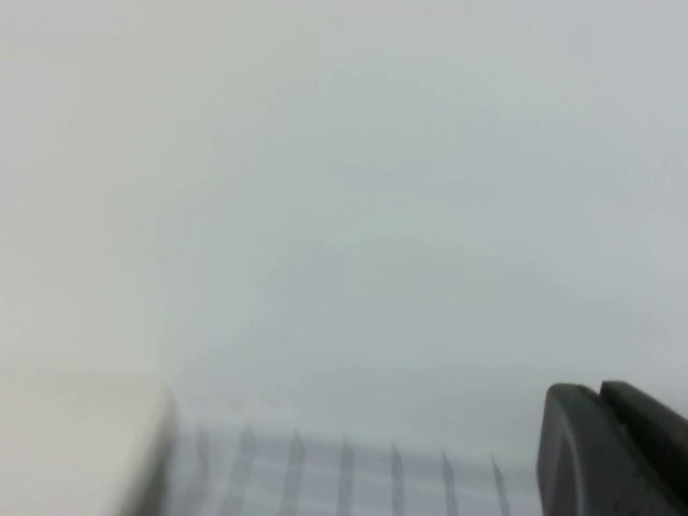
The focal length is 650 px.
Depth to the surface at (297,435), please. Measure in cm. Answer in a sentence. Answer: The surface at (297,435) appears at a camera distance of 70.8 centimeters.
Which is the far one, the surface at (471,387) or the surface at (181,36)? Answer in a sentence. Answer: From the camera's viewpoint, the farther of the surface at (471,387) and the surface at (181,36) is the surface at (471,387).
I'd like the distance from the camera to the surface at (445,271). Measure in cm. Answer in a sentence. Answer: Looking through the camera, the surface at (445,271) is about 60.3 centimeters away.
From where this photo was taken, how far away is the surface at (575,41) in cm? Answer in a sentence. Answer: The surface at (575,41) is at a depth of 49.4 centimeters.
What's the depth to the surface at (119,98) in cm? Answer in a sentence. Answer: From the look of it, the surface at (119,98) is 54.7 centimeters from the camera.
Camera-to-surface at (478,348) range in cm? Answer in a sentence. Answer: The distance between the lens and the surface at (478,348) is 64.4 centimeters.
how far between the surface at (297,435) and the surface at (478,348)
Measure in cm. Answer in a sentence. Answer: The vector from the surface at (297,435) to the surface at (478,348) has a length of 22.0 centimeters.
